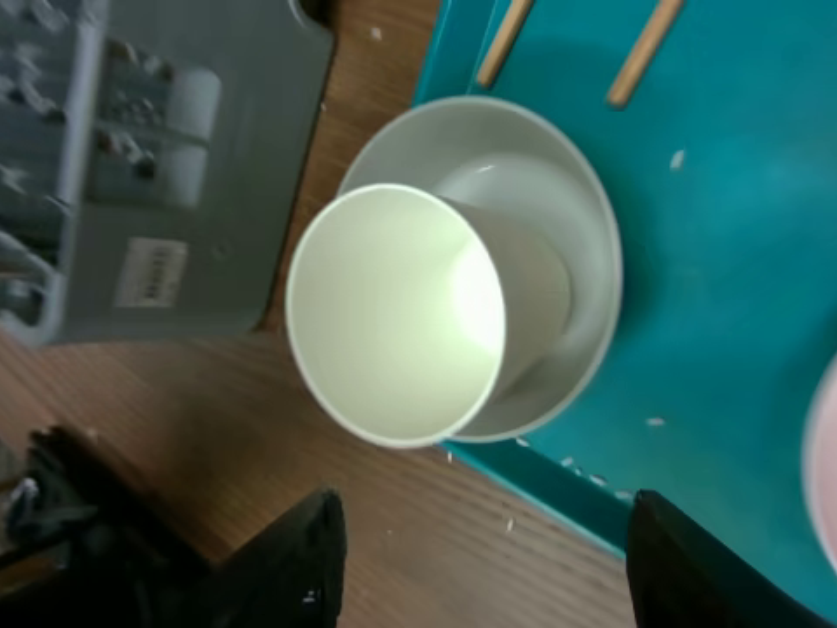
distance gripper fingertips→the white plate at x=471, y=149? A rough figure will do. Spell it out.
sixteen centimetres
